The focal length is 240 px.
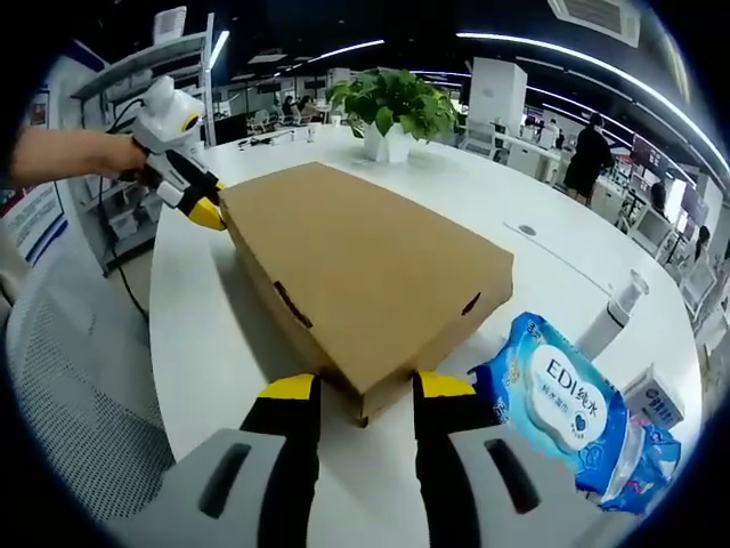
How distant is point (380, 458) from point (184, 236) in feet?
1.447

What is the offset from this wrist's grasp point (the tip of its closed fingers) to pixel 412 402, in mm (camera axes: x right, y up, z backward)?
(25, -48, -37)

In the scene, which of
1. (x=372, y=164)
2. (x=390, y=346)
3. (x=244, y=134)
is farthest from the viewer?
(x=244, y=134)

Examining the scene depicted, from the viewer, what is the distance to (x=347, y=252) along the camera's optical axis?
0.495 feet

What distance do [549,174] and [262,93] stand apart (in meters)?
6.648

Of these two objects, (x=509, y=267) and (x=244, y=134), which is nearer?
(x=509, y=267)

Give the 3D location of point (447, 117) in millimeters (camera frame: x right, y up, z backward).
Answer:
(230, 430, -548)

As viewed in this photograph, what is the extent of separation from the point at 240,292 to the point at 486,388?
25.8 cm

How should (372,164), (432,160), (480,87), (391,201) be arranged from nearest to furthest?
(391,201)
(372,164)
(432,160)
(480,87)

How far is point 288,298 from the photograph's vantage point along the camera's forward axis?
12.2 centimetres

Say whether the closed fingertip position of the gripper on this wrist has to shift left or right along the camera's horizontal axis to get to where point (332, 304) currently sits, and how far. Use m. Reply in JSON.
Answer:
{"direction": "left", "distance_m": 0.028}

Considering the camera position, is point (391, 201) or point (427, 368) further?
point (391, 201)

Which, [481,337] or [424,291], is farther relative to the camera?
[481,337]

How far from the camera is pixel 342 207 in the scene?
199 millimetres

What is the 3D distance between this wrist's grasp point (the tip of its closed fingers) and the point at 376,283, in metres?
0.048

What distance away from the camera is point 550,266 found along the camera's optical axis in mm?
307

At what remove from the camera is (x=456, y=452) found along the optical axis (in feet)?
0.161

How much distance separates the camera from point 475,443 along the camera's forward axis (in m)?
0.052

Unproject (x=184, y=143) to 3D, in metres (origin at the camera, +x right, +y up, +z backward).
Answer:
(-0.234, 0.163, -0.210)

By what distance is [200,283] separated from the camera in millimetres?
253

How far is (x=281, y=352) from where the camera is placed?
0.195 m

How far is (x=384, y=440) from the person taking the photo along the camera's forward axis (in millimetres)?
141

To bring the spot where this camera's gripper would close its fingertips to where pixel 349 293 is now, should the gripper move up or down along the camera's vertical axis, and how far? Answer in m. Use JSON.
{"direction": "up", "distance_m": 0.043}

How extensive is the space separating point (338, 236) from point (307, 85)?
23.653 ft

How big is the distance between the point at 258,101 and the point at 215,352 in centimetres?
698.4

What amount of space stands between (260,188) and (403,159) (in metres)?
0.556

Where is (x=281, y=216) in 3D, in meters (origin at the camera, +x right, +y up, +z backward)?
(-0.071, 0.045, -0.188)
